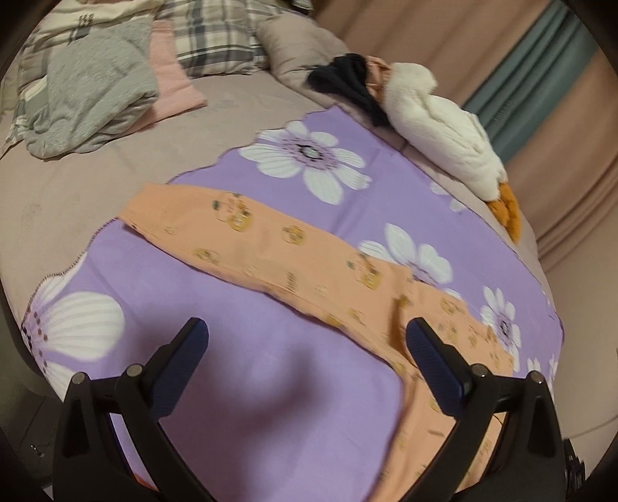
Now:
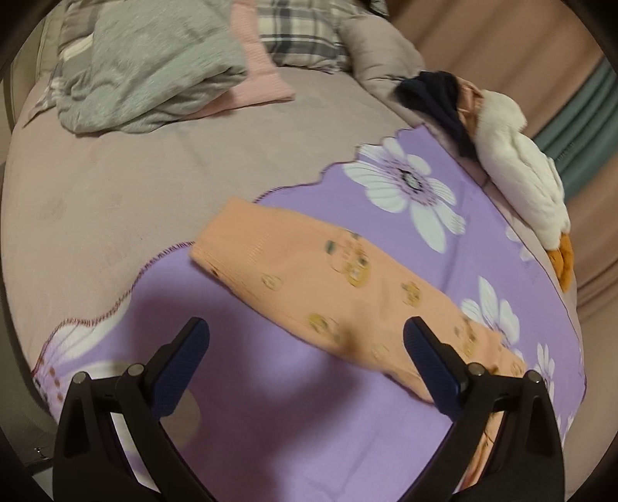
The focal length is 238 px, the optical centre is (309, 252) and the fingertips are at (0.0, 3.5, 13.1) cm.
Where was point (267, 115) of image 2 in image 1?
[181, 122]
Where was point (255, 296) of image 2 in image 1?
[160, 239]
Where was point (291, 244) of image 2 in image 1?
[186, 206]
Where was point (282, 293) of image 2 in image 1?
[178, 236]
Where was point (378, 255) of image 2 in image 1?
[259, 208]
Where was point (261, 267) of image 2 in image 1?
[165, 222]
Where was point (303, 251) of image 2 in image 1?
[195, 209]
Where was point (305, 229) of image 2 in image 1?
[196, 195]
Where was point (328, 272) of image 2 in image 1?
[214, 222]
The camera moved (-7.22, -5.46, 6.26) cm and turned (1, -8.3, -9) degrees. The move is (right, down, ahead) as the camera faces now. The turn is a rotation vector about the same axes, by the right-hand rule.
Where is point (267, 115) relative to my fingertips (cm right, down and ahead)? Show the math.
Same point in image 1: (181, 122)
Lens distortion: too large to triangulate
Depth ≈ 27.1 cm
Right of the camera ≈ -5.6 cm
Down from the camera ≈ -18.0 cm
From the fingertips = (right, down, depth) - fingertips = (-5.6, -18.0, 27.1) - (0.0, 3.5, 13.1) = (-5.6, -21.5, 14.0) cm
Between the fingers? no
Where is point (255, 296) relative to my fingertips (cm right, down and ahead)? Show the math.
Same point in image 1: (160, 239)
Lens distortion: too large to triangulate
Depth ≈ 14.2 cm
Right of the camera ≈ -3.4 cm
Down from the camera ≈ 2.7 cm
From the fingertips = (right, down, depth) - fingertips = (-3.4, 2.7, 14.2) - (0.0, 3.5, 13.1) = (-3.4, -0.8, 1.1) cm
Between the fingers? maybe
